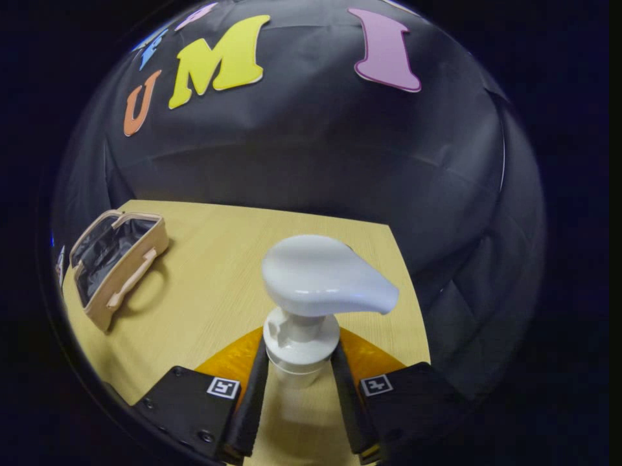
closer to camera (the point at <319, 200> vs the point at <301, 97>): the point at <301, 97>
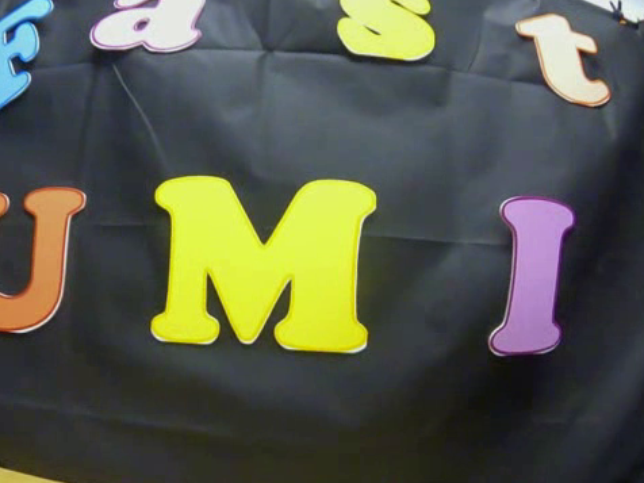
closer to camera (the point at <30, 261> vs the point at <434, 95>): the point at <30, 261>
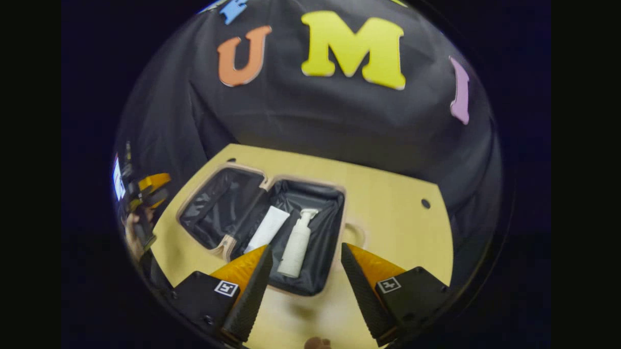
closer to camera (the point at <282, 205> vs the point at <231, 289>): the point at <231, 289>
